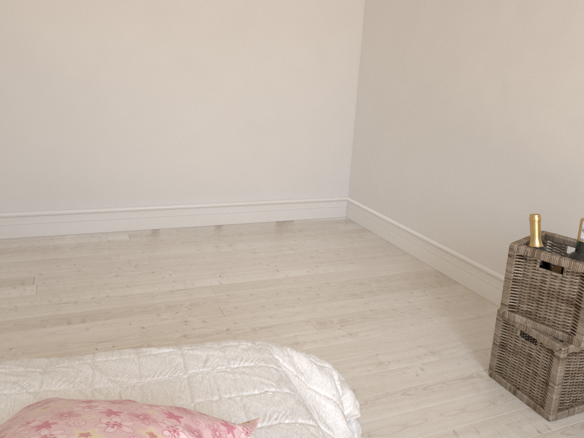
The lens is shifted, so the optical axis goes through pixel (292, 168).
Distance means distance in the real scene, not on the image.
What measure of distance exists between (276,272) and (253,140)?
42.4 inches

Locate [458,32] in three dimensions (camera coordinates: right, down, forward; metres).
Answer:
(0.90, -0.73, 2.71)

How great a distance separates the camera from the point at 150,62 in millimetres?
3094

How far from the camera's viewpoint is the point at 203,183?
338 cm

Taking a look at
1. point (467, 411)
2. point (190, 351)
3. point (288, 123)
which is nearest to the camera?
point (190, 351)

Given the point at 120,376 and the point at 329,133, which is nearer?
the point at 120,376

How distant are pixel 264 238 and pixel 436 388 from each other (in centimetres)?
166

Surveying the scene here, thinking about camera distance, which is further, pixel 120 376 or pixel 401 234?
pixel 401 234

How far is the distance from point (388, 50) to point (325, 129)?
72 cm

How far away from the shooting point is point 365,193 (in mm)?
3621

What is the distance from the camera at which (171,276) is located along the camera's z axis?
2585mm

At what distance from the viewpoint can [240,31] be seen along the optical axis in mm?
3273

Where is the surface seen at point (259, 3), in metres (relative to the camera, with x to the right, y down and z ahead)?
(-0.21, -1.08, 3.29)

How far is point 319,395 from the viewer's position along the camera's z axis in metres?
1.10

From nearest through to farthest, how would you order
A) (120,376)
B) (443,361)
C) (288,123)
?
(120,376), (443,361), (288,123)

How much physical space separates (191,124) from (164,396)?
8.32ft

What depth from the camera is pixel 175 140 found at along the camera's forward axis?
325 cm

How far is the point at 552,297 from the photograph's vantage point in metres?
1.65

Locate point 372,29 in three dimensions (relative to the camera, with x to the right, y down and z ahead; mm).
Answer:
(557, -967, 3500)

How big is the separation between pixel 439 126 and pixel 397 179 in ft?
1.71

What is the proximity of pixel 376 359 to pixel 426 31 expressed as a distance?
6.26 ft

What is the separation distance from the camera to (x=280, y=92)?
3466mm

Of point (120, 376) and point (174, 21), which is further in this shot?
point (174, 21)
